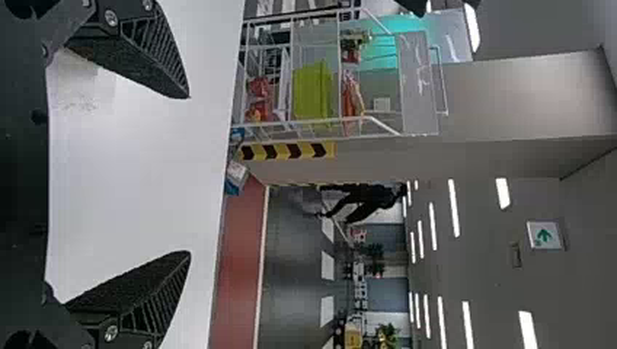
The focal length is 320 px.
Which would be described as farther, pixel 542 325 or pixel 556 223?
pixel 542 325

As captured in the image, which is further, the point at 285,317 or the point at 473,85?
the point at 285,317

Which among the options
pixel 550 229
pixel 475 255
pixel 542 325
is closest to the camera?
pixel 550 229

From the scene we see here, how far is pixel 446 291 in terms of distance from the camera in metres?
7.176

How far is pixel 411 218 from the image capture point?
31.958ft

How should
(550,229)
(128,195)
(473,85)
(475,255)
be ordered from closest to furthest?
(128,195), (473,85), (550,229), (475,255)

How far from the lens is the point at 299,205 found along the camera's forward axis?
4.770 metres

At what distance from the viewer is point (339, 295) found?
27.780 feet

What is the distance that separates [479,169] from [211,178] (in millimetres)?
2584

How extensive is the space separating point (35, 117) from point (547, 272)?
386.9 cm

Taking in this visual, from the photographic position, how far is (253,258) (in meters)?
3.045

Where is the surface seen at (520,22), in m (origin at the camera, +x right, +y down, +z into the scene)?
(2.239, -1.633, 3.387)

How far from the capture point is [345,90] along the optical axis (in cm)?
172.2

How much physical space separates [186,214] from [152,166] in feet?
0.323

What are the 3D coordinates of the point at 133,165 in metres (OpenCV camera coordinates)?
(-0.202, -0.009, 0.352)

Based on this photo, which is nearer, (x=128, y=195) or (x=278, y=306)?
(x=128, y=195)

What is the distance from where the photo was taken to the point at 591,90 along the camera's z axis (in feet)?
6.901

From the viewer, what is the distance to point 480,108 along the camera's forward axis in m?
2.211

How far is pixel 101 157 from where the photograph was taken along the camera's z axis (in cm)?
31.0

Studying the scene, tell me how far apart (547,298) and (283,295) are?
2.761m

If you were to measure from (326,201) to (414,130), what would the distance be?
5.322m

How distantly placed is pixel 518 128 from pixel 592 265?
1284 millimetres

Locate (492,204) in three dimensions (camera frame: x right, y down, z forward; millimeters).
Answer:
(2470, 429, 4328)
